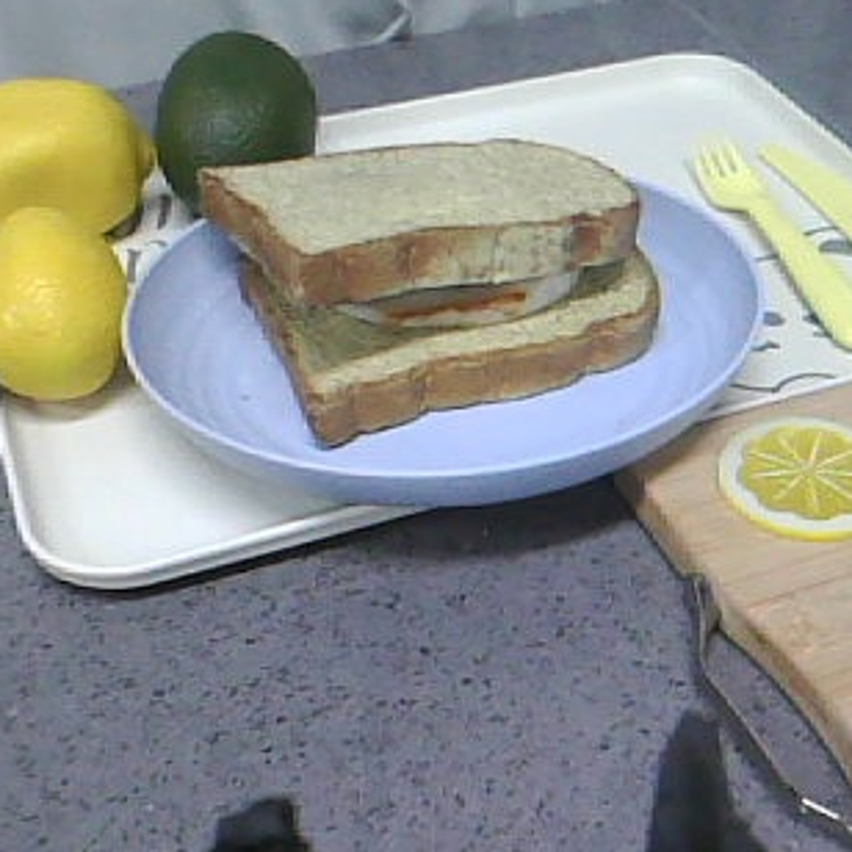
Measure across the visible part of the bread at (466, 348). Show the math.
Real size ≈ 13.1 cm
Edges: (276, 353), (647, 345)
Size in pixels = sqrt((647 - 276)^2 + (353 - 345)^2) = 371 px
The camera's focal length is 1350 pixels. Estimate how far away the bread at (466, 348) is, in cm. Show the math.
Depth = focal length * real size / size in pixels = 1350 * 13.1 / 371 = 47.7 cm
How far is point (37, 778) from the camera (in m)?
0.378
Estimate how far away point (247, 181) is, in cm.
48.5
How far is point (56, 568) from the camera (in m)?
0.418
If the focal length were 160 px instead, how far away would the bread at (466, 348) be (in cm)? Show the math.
Depth = focal length * real size / size in pixels = 160 * 13.1 / 371 = 5.6 cm
